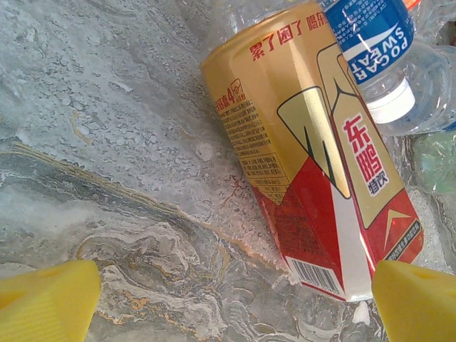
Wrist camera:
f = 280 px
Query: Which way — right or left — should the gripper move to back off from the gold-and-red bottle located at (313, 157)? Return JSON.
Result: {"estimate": "left"}
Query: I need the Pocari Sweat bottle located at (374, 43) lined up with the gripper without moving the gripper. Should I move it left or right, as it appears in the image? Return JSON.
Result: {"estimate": "left"}
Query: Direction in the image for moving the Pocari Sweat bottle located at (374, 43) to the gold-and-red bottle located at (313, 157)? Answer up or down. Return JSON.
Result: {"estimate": "down"}
